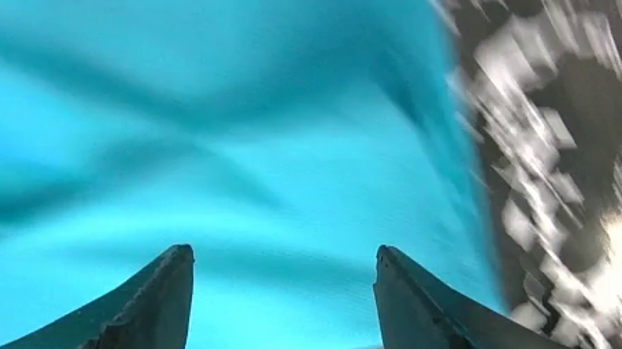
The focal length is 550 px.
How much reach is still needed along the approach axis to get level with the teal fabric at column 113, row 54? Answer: 2.7 inches
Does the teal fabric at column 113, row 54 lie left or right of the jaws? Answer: left
